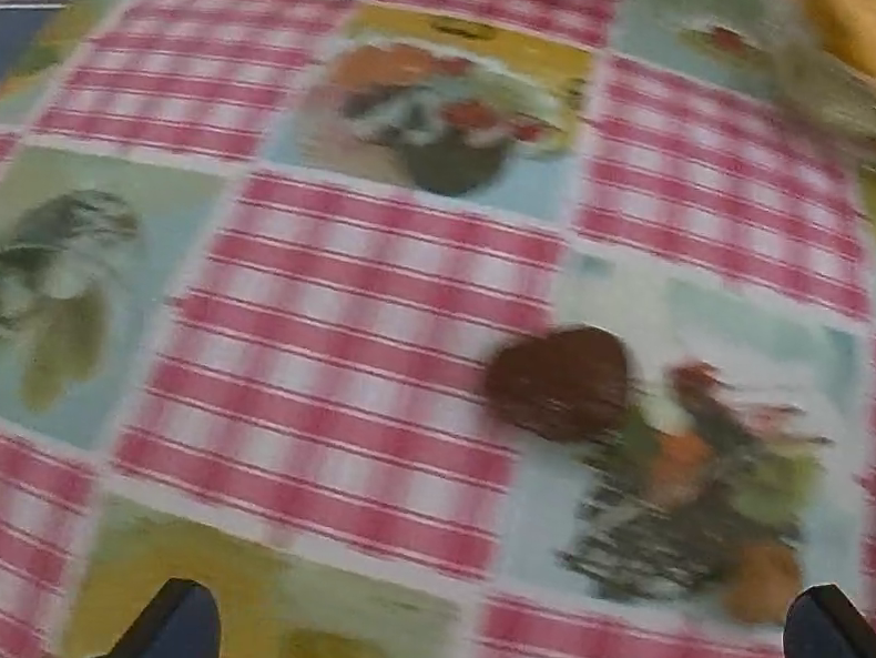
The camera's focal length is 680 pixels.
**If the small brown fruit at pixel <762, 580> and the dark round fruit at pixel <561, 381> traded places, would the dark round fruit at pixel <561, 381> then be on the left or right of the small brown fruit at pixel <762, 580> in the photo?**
Right.

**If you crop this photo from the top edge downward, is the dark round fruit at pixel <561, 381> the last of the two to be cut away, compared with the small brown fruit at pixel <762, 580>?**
No.

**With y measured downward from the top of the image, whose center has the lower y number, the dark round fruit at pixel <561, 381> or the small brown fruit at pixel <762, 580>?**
The dark round fruit.

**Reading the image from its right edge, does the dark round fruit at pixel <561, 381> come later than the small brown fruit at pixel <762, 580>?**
Yes.

